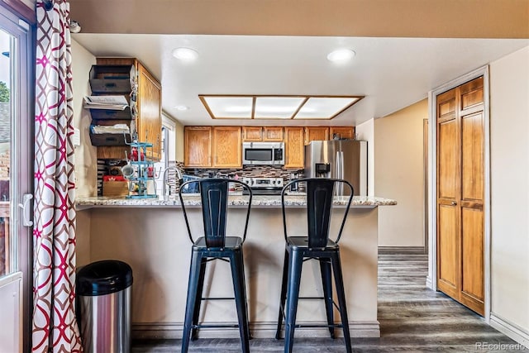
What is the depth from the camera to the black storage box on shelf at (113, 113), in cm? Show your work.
Edges: (90, 113), (131, 113)
Actual size across the line of sight ≈ 29.8 cm
Size in pixels = 131 − 90 = 41 px
Focal length ≈ 280 px
Depth = focal length × actual size / size in pixels = 280 × 29.8 / 41 = 203.5 cm
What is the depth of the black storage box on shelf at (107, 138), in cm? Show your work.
Edges: (90, 139), (131, 140)
Actual size across the line of sight ≈ 29.8 cm
Size in pixels = √((131 − 90)² + (140 − 139)²) = 41 px
Depth = focal length × actual size / size in pixels = 280 × 29.8 / 41 = 203.5 cm
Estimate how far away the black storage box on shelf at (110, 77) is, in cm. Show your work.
Edges: (88, 79), (130, 79)
Actual size across the line of sight ≈ 30.9 cm
Size in pixels = 130 − 88 = 42 px
Depth = focal length × actual size / size in pixels = 280 × 30.9 / 42 = 206.0 cm
